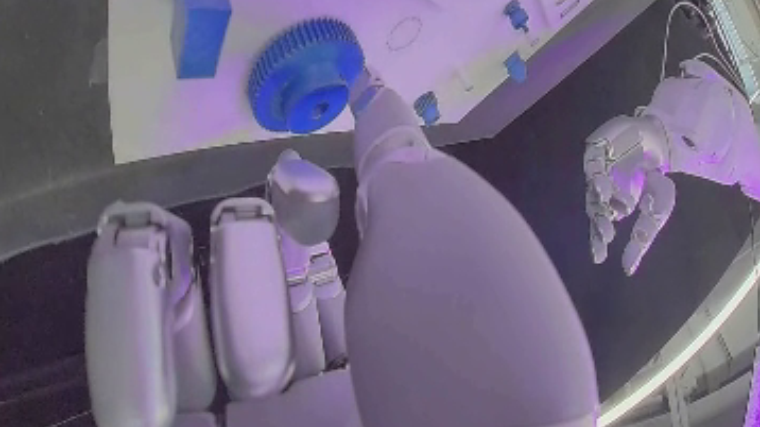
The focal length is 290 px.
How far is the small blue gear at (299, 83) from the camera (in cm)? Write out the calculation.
True size ≈ 5.6 cm
Edge pixels: (259, 123), (351, 32)
Size in pixels = √((351 − 259)² + (123 − 32)²) = 129 px
Depth = focal length × true size / size in pixels = 290 × 5.6 / 129 = 12.6 cm
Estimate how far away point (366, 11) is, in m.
0.130
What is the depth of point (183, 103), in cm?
11.0
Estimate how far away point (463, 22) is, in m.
0.186
